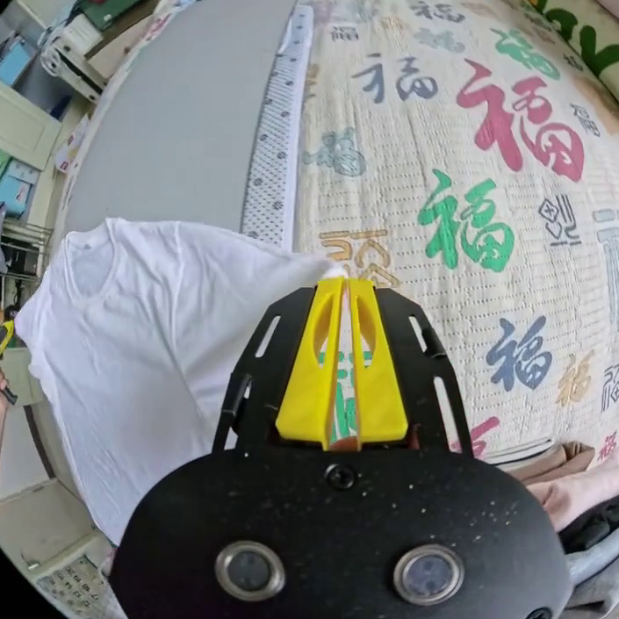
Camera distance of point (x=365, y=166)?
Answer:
Roughly 246 mm from the viewpoint.
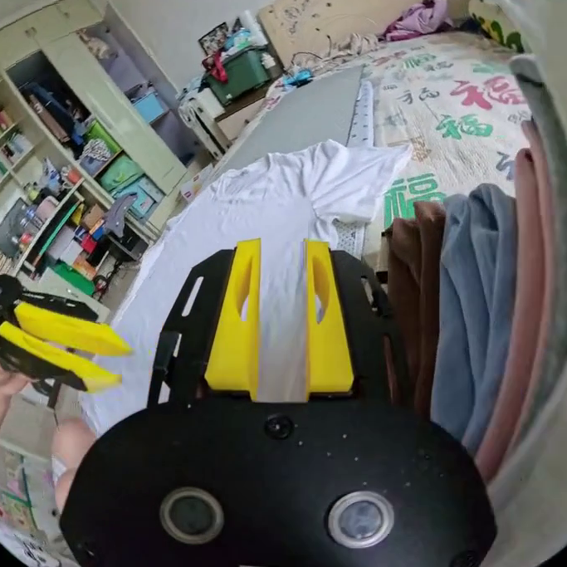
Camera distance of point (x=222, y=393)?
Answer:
Roughly 63 mm from the viewpoint.
